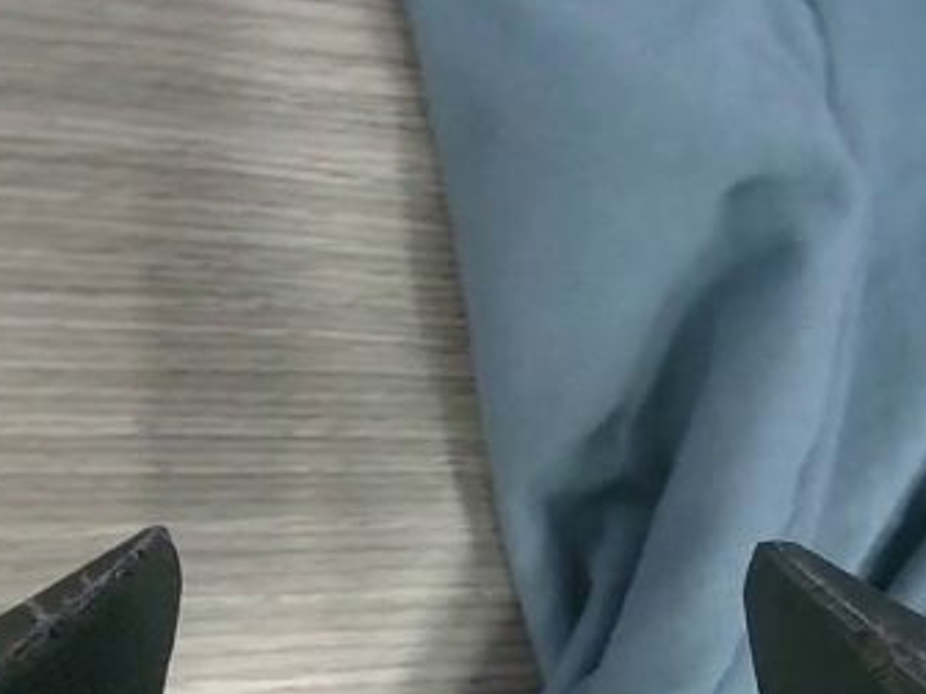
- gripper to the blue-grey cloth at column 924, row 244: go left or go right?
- Right.
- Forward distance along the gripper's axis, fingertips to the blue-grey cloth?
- 88 millimeters.
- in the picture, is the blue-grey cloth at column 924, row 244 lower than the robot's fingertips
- No.
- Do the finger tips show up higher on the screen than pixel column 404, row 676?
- Yes.
